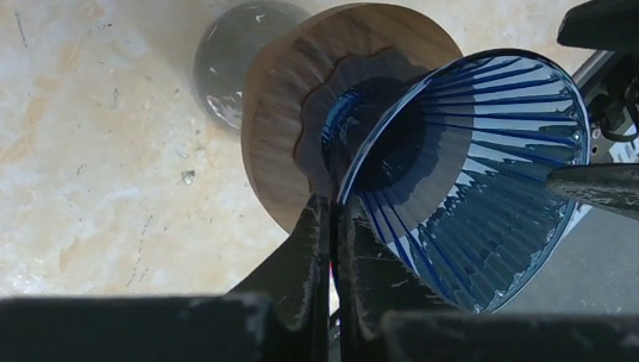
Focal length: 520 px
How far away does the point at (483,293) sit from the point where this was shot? 18.0 centimeters
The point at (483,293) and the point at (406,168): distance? 5.6 centimeters
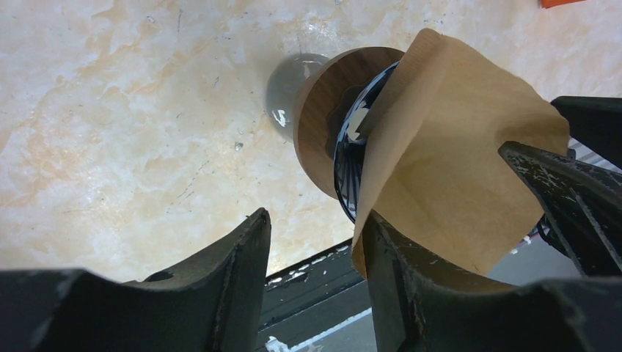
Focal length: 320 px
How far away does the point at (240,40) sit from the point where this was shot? 28.6 centimeters
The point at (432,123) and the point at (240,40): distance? 20.9 centimeters
